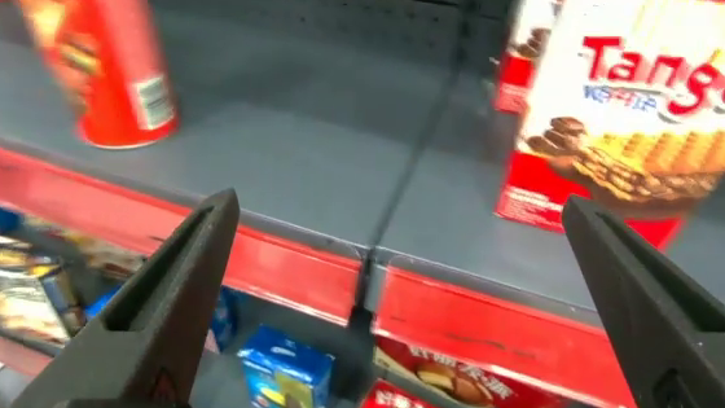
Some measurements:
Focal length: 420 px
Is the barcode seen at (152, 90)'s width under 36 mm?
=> Yes.
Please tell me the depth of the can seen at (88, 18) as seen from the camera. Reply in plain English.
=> The can seen at (88, 18) appears at a camera distance of 253 mm.
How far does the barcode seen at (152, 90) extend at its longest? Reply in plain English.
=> The physical length of the barcode seen at (152, 90) comes to roughly 32 mm.
